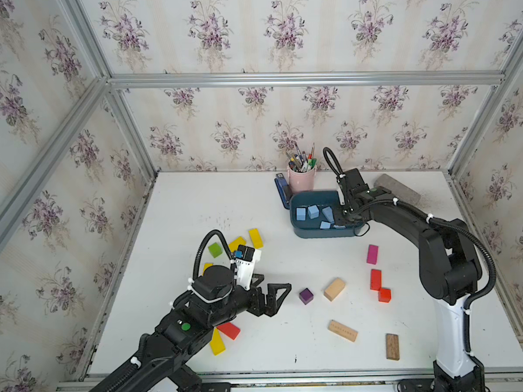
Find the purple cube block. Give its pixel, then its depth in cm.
(305, 295), 89.0 cm
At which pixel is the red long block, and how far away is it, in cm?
(375, 274), 95.3 cm
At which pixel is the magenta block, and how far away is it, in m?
(372, 251), 0.994 m
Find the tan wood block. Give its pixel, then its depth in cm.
(338, 284), 91.9 cm
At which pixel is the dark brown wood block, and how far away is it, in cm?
(392, 340), 82.6 cm
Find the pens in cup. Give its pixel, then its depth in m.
(301, 163), 1.125 m
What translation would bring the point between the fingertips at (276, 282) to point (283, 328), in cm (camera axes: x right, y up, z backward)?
1.3, -14.7, -8.9
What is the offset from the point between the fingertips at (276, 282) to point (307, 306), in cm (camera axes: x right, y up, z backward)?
7.7, -9.8, -12.2
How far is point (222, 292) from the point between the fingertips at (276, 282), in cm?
20.5
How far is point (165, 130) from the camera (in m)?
1.12
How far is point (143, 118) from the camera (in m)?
1.07
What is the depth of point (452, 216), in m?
1.12
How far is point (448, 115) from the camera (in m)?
1.10
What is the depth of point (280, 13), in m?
0.86
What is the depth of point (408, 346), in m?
0.83
